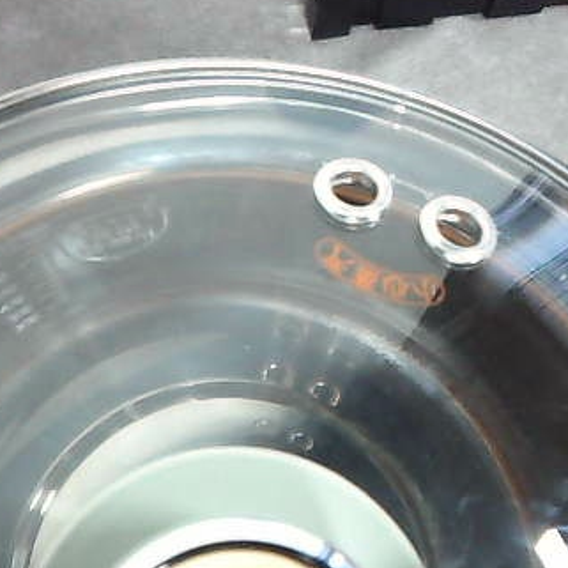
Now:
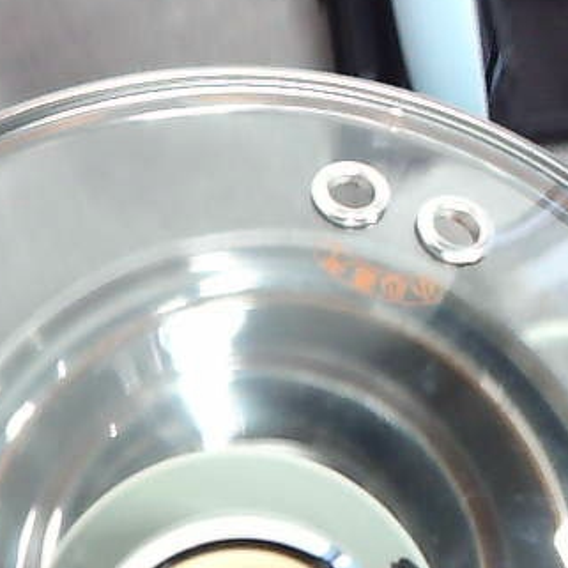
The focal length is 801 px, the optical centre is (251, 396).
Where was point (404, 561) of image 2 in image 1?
moved
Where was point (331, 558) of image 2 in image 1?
moved
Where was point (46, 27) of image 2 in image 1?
out of view
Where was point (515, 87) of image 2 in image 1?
out of view
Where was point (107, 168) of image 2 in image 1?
out of view
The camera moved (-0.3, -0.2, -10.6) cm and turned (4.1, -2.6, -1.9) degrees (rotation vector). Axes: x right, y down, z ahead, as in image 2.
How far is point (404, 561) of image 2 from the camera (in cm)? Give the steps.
Match in image 1: it moved, so can't triangulate
Depth ≈ 12.3 cm
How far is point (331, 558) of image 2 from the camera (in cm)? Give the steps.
Match in image 1: it moved, so can't triangulate
Depth ≈ 10.9 cm
